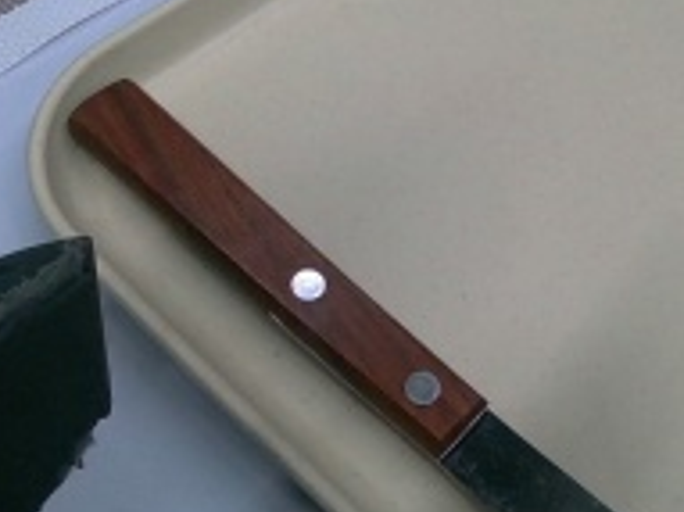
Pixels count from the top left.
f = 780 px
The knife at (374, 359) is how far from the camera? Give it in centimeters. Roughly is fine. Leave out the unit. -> 14
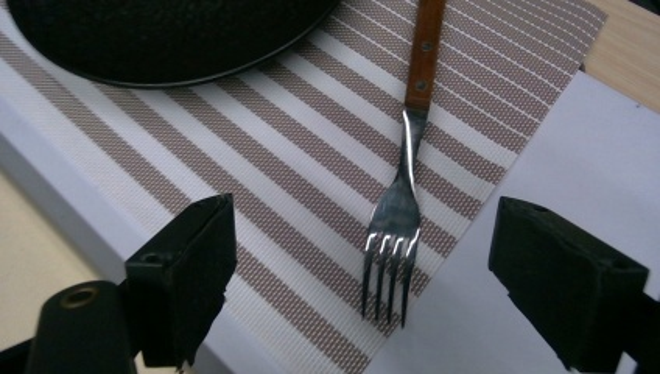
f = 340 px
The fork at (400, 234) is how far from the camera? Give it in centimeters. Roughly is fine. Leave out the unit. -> 16
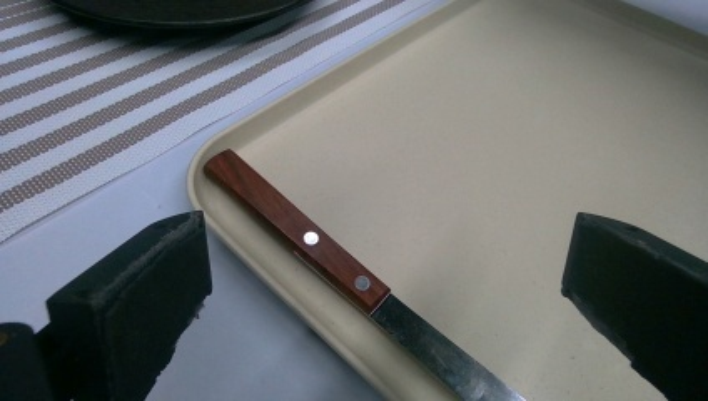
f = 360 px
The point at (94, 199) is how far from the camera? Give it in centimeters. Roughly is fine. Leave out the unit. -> 16
